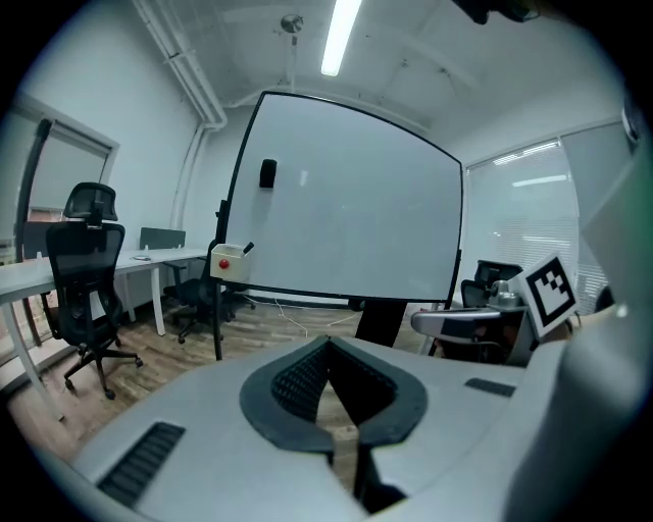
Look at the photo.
- the depth at the dark whiteboard marker near 247,248 in centimeters?
- 44.6 cm.
- the depth at point 342,184 in centimeters?
- 57.9 cm.
- the depth at point 304,308 in centimeters?
- 239.2 cm.
- the depth at point 433,225 in centimeters?
- 68.4 cm.
- the depth at point 228,270 in centimeters?
- 44.6 cm.
